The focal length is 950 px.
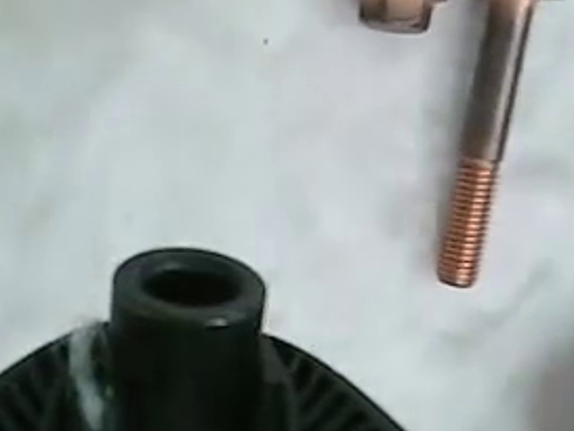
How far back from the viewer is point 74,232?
0.197 m

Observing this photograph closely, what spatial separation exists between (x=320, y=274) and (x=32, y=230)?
0.062m

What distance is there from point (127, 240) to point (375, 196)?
0.174ft

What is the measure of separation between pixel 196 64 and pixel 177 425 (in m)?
0.095

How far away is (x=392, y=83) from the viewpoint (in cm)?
19.6

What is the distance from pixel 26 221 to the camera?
195mm

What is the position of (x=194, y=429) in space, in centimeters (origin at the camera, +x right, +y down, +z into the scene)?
(-1.1, 2.6, 11.5)

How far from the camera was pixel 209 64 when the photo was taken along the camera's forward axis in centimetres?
19.1

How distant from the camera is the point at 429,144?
200 mm

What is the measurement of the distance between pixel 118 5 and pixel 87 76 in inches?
0.62

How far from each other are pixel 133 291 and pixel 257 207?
8.7cm

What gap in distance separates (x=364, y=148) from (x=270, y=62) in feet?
0.088

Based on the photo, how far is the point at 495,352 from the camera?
211 millimetres

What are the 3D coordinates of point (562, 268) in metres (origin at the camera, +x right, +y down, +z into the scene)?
(0.059, 0.011, 0.209)

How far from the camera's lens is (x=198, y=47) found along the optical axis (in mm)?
190

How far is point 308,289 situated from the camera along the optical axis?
20.4cm

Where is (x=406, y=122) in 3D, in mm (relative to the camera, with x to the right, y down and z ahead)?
(25, -19, 199)

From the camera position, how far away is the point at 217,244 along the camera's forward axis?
0.656ft
